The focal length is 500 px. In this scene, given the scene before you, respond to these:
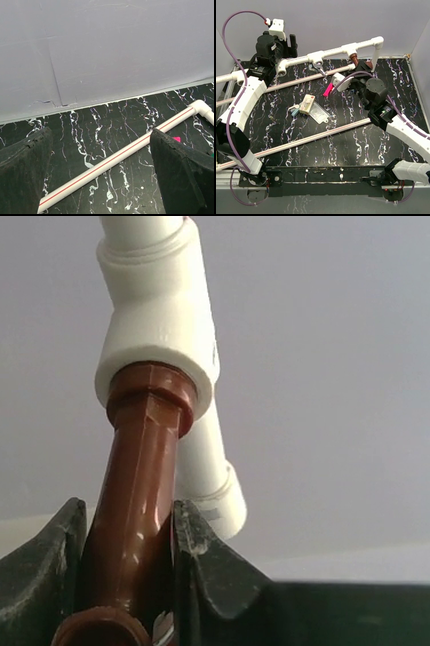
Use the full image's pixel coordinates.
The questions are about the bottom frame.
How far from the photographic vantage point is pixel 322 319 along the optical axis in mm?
553

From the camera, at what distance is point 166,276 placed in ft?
0.51

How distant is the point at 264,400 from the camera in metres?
0.60

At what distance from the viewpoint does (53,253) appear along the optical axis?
49.8 cm

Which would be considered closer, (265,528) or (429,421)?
(429,421)

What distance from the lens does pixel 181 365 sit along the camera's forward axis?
0.15 m

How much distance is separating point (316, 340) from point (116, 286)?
0.43 metres

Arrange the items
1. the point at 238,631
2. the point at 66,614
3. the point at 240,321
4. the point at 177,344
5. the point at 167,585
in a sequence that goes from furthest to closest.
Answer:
the point at 240,321 > the point at 177,344 > the point at 167,585 > the point at 66,614 > the point at 238,631

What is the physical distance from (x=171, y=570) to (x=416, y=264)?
501 millimetres

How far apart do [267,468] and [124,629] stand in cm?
55.7

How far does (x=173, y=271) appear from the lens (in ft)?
0.51

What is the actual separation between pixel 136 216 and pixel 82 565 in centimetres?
10.0

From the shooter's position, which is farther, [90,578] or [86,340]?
[86,340]

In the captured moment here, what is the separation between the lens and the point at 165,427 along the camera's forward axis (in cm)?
14.1

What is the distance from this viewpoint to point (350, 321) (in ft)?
1.82

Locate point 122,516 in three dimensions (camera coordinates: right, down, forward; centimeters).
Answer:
(-2.3, 2.1, 12.0)

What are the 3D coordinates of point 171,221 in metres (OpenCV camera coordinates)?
(-0.013, -0.063, 0.150)
